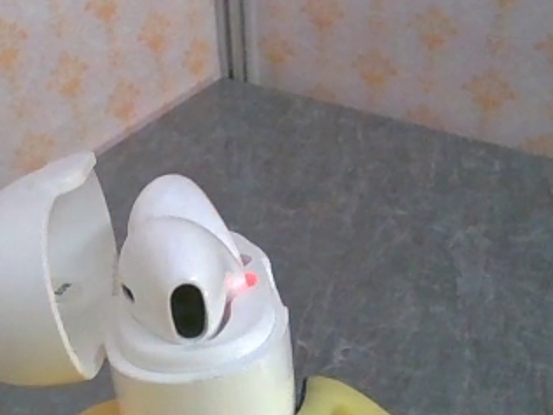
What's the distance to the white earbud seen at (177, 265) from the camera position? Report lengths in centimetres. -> around 7.0 cm
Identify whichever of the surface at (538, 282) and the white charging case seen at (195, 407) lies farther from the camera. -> the surface at (538, 282)
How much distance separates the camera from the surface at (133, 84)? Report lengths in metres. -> around 0.812 m
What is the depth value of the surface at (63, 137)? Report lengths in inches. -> around 29.0 in
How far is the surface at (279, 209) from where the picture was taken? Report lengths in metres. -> around 0.679 m
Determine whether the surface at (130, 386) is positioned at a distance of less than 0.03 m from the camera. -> no
